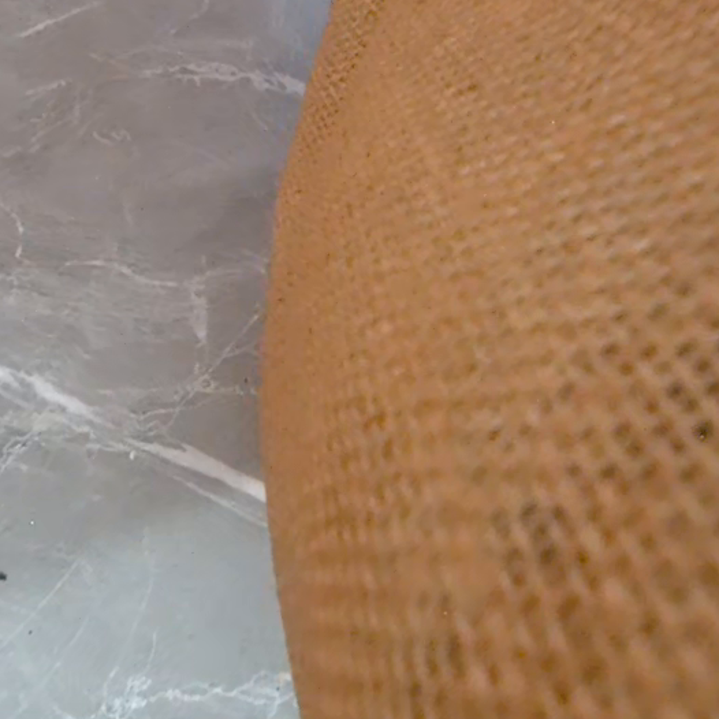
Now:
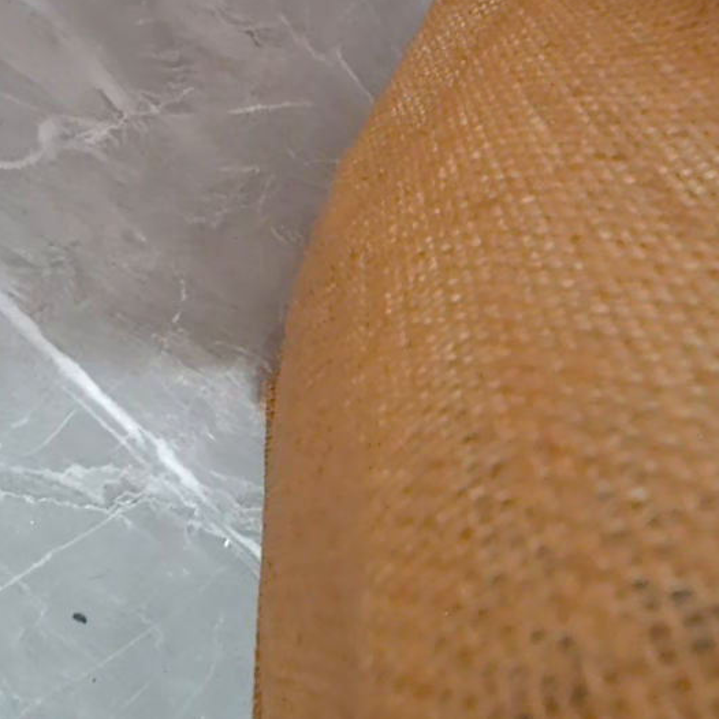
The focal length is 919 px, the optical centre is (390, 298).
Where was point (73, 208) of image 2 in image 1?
out of view
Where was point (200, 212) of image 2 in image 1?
[14, 142]
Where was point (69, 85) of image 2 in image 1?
out of view
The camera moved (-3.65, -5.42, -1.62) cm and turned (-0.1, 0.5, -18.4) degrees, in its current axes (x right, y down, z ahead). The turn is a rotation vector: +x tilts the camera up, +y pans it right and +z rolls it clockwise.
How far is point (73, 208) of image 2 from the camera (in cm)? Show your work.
In image 1: out of view, so can't triangulate
Estimated depth ~ 29.0 cm
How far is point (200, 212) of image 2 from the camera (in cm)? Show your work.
In image 1: (14, 142)
Lens distortion: small, but non-square pixels can throw off triangulation
Estimated depth ~ 29.9 cm
